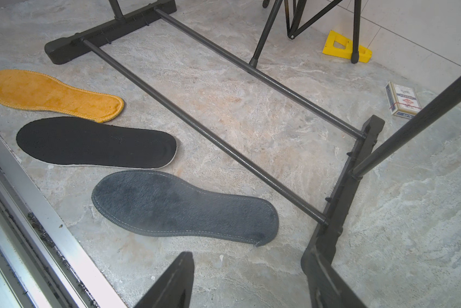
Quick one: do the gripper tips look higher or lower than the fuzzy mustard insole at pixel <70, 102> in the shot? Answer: lower
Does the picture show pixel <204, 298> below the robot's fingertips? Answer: yes
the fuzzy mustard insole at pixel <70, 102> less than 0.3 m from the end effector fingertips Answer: no
